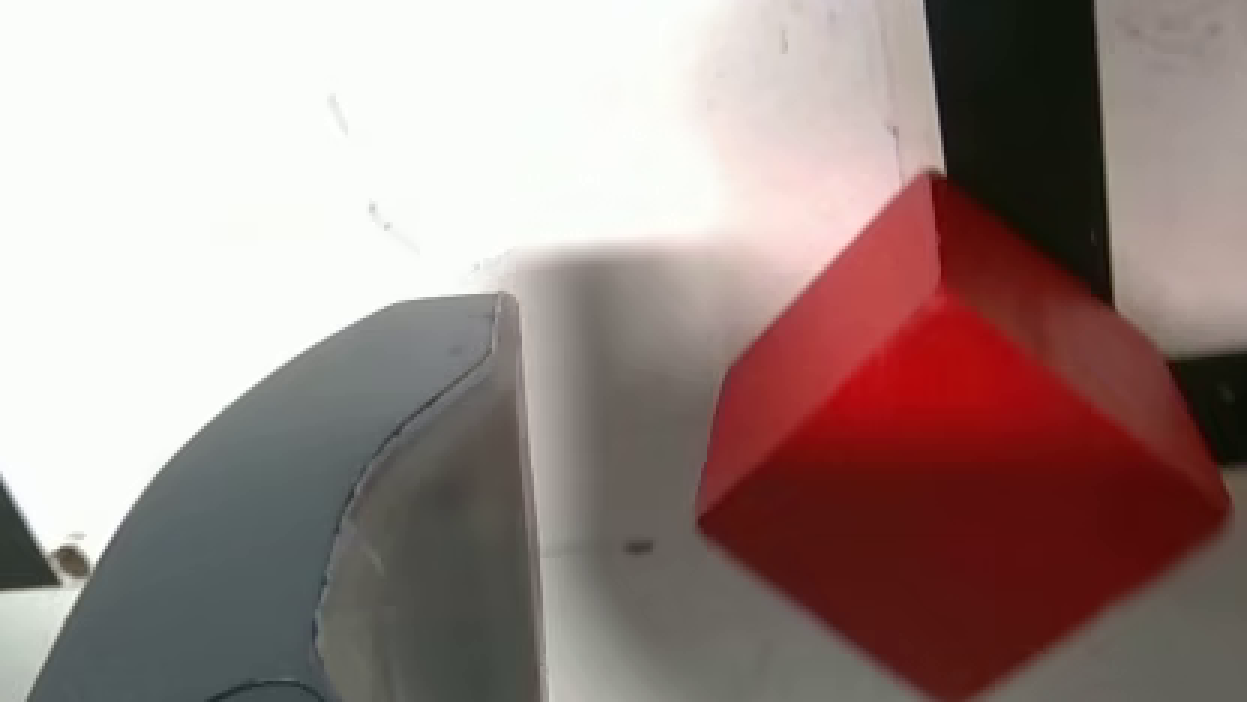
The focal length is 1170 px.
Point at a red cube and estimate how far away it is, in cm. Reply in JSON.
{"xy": [960, 448], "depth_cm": 12.1}
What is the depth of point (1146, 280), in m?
0.147
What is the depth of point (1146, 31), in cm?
13.3
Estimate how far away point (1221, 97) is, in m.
0.134
